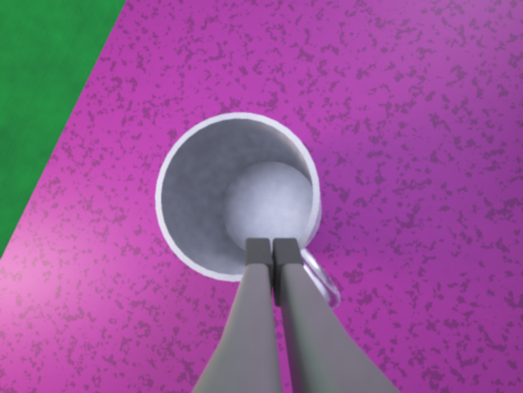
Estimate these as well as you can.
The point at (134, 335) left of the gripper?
yes
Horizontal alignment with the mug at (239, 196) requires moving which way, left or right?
Left, as far as I can tell.
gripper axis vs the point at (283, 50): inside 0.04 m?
no
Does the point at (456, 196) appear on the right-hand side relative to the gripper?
yes
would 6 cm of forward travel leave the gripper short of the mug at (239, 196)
yes
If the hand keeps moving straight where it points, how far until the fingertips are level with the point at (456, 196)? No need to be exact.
About 11 cm, forward only.
